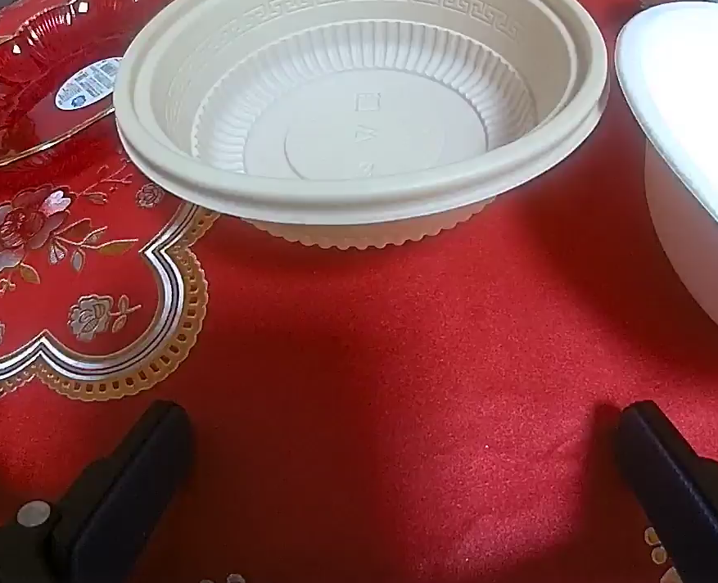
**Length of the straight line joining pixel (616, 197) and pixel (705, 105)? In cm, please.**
4.8 cm

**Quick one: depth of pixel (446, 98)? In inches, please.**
6.8 in

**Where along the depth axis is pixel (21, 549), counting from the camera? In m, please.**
0.059 m

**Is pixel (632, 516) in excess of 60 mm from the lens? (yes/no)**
yes

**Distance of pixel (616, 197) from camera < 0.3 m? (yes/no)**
yes

